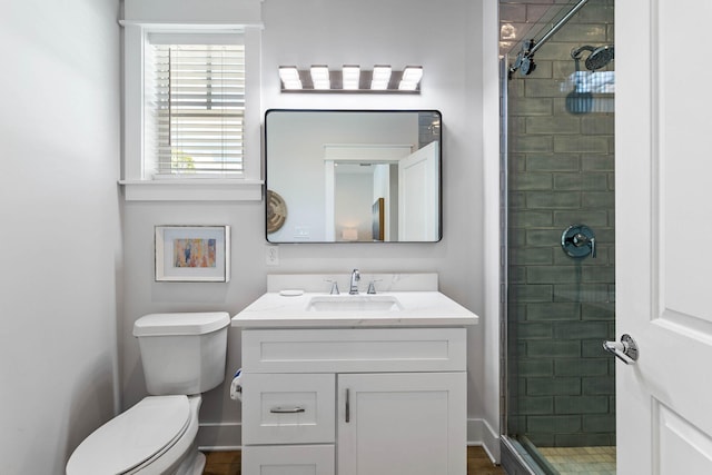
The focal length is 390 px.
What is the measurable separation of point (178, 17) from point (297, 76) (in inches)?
27.5

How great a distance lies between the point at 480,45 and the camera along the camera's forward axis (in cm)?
209

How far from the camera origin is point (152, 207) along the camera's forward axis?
79.9 inches

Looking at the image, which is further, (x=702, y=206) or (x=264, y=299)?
(x=264, y=299)

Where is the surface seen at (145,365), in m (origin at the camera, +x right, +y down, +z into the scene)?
(-0.95, 0.58, 1.75)

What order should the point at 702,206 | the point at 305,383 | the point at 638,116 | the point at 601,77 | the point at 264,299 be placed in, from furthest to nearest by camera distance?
the point at 264,299
the point at 305,383
the point at 601,77
the point at 638,116
the point at 702,206

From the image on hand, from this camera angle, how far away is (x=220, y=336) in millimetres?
1872

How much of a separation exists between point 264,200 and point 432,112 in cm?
100

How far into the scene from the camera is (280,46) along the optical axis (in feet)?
6.75

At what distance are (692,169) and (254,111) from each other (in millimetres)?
1835

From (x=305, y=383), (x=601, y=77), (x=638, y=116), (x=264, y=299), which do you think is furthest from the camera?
(x=264, y=299)

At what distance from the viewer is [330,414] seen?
1.46 metres

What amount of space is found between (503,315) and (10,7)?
2.29 m

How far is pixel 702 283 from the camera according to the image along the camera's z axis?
0.74m

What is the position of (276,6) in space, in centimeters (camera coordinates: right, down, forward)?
(-42, -123, 206)

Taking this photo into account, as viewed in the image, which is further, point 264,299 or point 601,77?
point 264,299

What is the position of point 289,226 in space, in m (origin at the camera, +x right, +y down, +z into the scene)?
(-0.35, -0.06, 2.03)

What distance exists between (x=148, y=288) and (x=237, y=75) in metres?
1.23

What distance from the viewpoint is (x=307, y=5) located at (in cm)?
206

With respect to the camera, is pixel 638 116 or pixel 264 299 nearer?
pixel 638 116

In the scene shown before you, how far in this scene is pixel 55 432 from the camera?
150cm

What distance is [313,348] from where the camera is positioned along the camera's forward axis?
148cm

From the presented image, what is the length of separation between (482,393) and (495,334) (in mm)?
395
